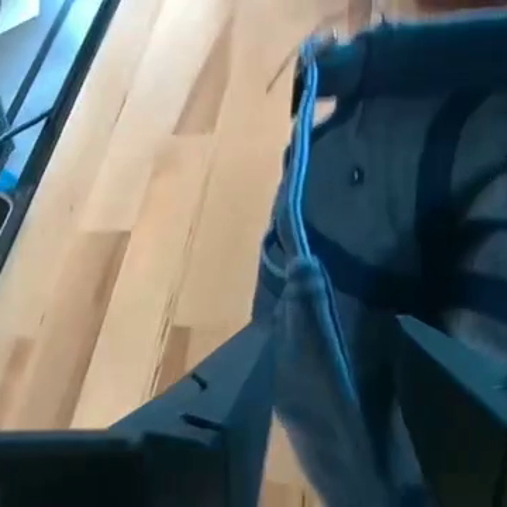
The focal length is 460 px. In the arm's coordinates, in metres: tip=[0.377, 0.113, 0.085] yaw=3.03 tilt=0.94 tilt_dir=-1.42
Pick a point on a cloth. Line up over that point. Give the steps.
Cloth: at (506, 206)
Where the gripper would land: (339, 334)
Offset right in the picture ~ 0.052 m
Offset up in the picture ~ 0.061 m
Picture right, in the arm's axes = (cos(yaw), sin(yaw)) = (cos(3.03), sin(3.03)) = (-0.994, 0.111)
Picture up, in the arm's axes = (-sin(yaw), cos(yaw)) = (-0.111, -0.994)
Move = offset right * picture right + offset up * picture up = 0.052 * (-0.994, 0.111) + 0.061 * (-0.111, -0.994) = (-0.058, -0.055) m
Goal = tip + move = (0.377, 0.113) + (-0.058, -0.055) = (0.319, 0.058) m
Length of the move = sqrt((-0.058)**2 + (-0.055)**2) = 0.080 m
Lined up to begin with (within 0.02 m)? 0.080 >= 0.02, so no
